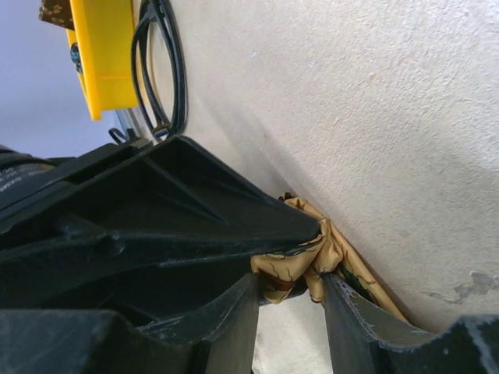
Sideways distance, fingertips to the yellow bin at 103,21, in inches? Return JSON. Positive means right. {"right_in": -8.4}
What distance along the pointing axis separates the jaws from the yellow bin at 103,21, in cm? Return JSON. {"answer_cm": 33.7}
